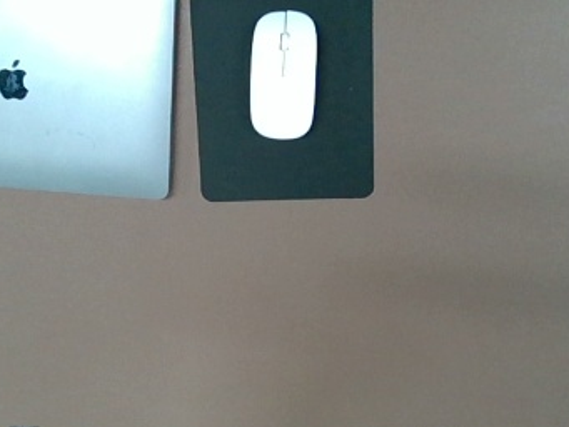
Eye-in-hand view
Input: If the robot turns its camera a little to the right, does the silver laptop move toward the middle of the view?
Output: no
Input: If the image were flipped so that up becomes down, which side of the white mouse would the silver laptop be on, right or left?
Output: left
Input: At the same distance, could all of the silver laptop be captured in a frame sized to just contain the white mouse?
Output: no
